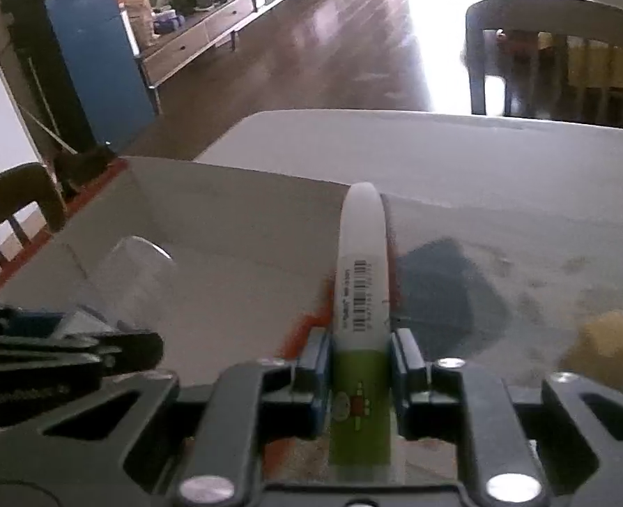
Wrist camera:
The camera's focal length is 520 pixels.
Find the distance between the white-and-green plastic tube at (362, 329) and the camera. (Unit: centimetres) -> 12.2
Pixel (362, 286) closer than 6 cm to the lens? -> no
How far away from the viewer does pixel (449, 401) sit? (Unit: centimetres) -> 9.2
How far away from the viewer does pixel (377, 176) sit? (Unit: centimetres) -> 55.7
What is the distance between the camera and pixel (325, 65)? (Unit: centimetres) -> 276.9
Let me check the distance from pixel (449, 401) to the white-and-green plastic tube at (362, 329). (Unit: centimetres) -> 3.4
What is the distance between the camera and pixel (219, 222)? (Unit: centimetres) -> 47.2
What's the distance between pixel (362, 286) and pixel (219, 222)? (Unit: centimetres) -> 36.1
